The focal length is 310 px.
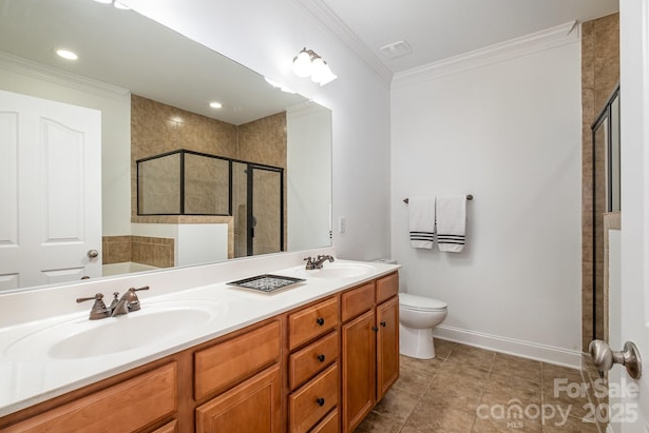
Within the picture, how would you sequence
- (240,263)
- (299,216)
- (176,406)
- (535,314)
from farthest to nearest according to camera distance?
(535,314)
(299,216)
(240,263)
(176,406)

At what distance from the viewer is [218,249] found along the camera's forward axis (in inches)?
60.8

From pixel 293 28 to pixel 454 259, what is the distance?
229 cm

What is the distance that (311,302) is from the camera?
1.25 meters

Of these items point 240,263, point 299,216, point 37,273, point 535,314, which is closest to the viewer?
point 37,273

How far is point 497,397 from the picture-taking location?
1.94 meters

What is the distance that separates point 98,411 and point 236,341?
0.36 meters

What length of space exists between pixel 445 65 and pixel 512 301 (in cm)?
217

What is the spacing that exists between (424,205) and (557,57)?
1525 millimetres

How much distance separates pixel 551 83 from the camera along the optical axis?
2409mm

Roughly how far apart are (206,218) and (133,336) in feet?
2.05

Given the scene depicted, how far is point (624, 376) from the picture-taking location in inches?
22.9

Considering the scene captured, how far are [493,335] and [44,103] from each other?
3.21m

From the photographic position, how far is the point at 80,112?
1.10m

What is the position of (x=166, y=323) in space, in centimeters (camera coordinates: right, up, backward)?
(-56, -38, -109)

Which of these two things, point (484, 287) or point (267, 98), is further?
point (484, 287)

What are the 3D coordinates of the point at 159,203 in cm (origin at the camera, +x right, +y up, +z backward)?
(-71, 5, -132)

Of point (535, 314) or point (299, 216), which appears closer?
point (299, 216)

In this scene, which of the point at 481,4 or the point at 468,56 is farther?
the point at 468,56

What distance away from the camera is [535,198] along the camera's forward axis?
247 centimetres

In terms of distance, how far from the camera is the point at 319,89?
2161 mm

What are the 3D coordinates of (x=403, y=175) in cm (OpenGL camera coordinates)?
(80, 42, -309)

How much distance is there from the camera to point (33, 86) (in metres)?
0.99
